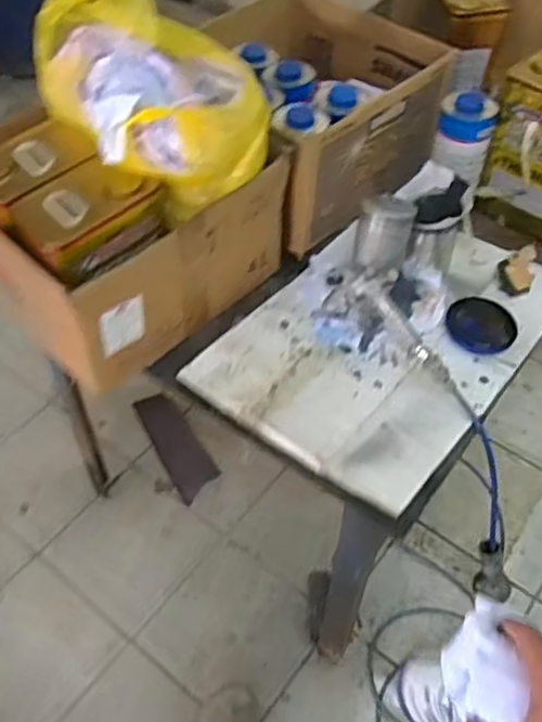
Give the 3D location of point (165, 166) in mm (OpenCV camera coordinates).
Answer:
(-125, -230, 821)

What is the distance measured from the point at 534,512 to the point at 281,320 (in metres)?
0.930

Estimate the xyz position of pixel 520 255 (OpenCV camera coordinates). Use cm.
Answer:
(38.6, -16.4, 110.7)

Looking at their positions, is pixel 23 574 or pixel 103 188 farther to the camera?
pixel 23 574

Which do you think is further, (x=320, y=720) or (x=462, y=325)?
(x=320, y=720)

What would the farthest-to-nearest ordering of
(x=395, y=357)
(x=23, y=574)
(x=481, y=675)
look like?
(x=23, y=574), (x=395, y=357), (x=481, y=675)

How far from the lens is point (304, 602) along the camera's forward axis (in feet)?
4.810

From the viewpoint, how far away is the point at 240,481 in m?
1.632

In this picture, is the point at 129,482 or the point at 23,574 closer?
the point at 23,574

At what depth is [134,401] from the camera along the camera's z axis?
174.9 cm

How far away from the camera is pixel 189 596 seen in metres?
1.479

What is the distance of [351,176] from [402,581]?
85.4 cm

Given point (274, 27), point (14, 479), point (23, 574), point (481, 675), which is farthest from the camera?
point (14, 479)

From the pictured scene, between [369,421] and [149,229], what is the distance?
1.240 feet

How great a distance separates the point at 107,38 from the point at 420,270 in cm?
54.0

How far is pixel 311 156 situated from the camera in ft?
3.310

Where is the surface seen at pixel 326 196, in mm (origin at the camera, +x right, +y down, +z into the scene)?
(86, -257, 1101)

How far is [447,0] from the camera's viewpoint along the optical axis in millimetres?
1179

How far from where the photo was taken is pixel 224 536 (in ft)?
5.144

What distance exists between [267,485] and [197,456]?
0.181 meters

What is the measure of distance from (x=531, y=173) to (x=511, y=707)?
2.740ft

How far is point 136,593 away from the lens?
1.476 m

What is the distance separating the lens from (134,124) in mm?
780
